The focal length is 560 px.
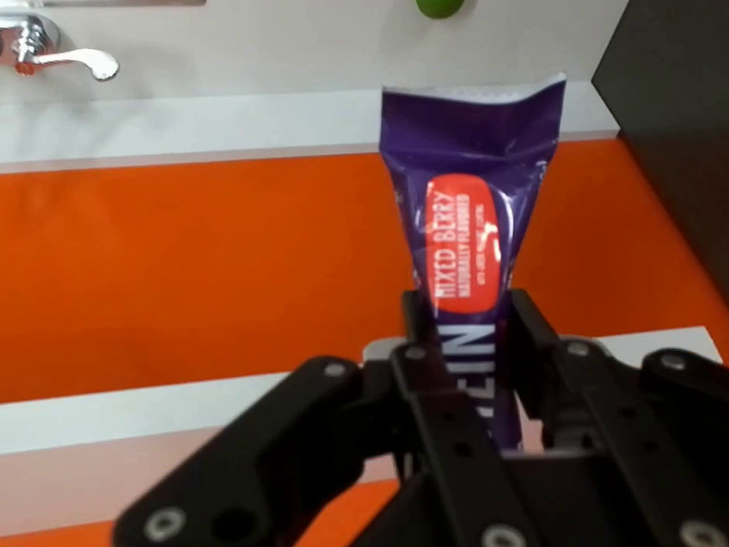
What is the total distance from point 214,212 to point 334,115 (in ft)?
0.680

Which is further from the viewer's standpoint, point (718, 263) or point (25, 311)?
point (718, 263)

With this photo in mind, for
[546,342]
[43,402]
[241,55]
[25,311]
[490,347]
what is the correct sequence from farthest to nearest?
1. [241,55]
2. [25,311]
3. [43,402]
4. [490,347]
5. [546,342]

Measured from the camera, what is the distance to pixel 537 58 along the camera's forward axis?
760 mm

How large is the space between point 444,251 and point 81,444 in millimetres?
228

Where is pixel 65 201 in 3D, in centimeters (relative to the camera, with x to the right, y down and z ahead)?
(-33.6, -8.1, 63.0)

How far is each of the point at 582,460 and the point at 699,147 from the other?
674 millimetres

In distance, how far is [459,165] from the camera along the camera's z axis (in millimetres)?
152

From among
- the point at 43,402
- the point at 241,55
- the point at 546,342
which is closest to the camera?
the point at 546,342

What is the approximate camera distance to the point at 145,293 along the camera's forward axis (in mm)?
575

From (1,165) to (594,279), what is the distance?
27.07 inches

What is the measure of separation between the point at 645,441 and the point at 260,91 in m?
0.718

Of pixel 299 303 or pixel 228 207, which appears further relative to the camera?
pixel 228 207

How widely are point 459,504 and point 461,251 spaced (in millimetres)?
84

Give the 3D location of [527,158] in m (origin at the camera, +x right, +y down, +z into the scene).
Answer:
(0.044, -0.031, 0.151)

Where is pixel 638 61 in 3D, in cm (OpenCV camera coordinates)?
(35.2, -27.2, 71.8)

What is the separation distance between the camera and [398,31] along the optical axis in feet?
2.273

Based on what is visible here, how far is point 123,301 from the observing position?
0.567 metres

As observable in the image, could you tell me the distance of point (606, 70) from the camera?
0.785 metres

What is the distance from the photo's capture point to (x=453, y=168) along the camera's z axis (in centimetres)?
15.3

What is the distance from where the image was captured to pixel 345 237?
639 millimetres

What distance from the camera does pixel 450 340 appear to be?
0.151m

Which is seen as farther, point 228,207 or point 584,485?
point 228,207
